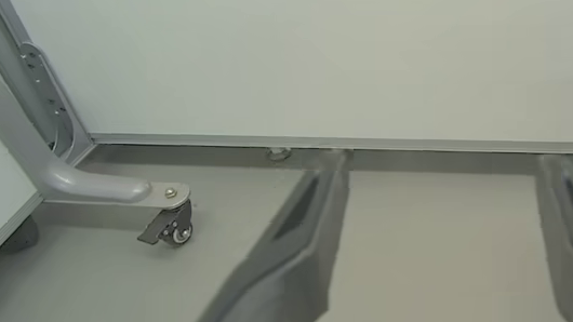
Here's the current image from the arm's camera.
Give me the depth of point column 184, row 226. (Unit: cm) Leave out the unit.
79.3
I'd like to know the distance between point column 412, row 250 and point column 184, row 226. (Unit: cm) Leave out the unit.
31.7
What is the distance between point column 249, row 65 and point column 221, row 266, measured point to point, in cm? Leave out the unit.
27.2
So how far away from us is point column 408, row 74 in this picture, in cm? Leave out the unit.
67.7
Work out how far point column 161, row 56 is from point column 408, row 74. (Unit: cm) Leave out the unit.
34.5
How far does point column 369, row 265 lie from the point of view of this shot, in cm? Leave out the unit.
68.9
